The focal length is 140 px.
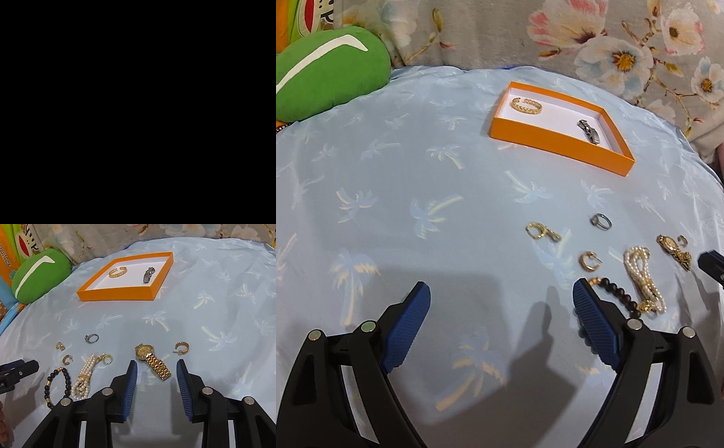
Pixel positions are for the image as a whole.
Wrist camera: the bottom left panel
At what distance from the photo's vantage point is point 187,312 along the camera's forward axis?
21.4 centimetres

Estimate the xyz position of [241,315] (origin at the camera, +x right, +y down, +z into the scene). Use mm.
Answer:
(157, -31, 174)

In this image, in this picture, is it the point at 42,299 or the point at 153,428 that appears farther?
the point at 42,299

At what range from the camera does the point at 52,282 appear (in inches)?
21.56

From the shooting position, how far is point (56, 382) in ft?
0.59

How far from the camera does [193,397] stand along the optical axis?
7.3 centimetres

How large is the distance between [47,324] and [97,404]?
340 millimetres

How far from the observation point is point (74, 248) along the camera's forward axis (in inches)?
21.46

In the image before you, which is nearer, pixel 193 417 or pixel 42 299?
pixel 193 417

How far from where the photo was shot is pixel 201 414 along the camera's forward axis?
6.1 centimetres

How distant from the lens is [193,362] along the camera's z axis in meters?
0.15

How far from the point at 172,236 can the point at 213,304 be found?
1.284 feet

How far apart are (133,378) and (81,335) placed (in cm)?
17.0

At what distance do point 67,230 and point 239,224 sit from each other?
71.6 centimetres

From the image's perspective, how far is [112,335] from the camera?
221 millimetres

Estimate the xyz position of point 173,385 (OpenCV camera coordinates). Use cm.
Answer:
(3.6, 5.2, 14.0)

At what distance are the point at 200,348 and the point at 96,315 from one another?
0.677 ft

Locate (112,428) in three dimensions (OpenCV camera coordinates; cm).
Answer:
(-2.9, 9.5, 12.1)

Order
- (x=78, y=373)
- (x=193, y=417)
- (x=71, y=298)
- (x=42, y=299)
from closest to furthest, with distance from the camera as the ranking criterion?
(x=193, y=417)
(x=78, y=373)
(x=71, y=298)
(x=42, y=299)

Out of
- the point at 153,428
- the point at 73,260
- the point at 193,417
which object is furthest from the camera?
the point at 73,260

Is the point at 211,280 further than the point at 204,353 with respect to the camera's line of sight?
Yes

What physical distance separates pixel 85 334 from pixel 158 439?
20.0 centimetres

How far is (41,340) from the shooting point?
0.28 meters
